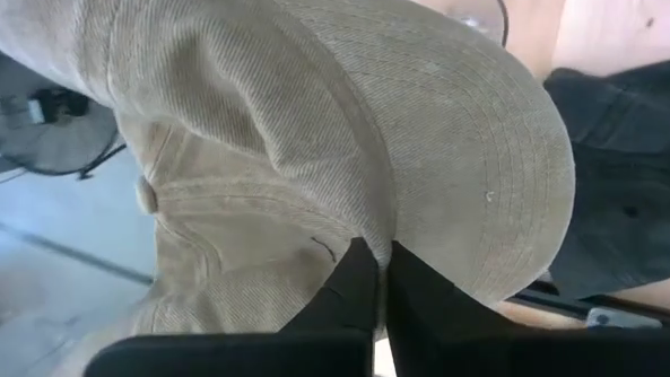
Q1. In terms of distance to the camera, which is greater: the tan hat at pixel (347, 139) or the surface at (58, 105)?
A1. surface at (58, 105)

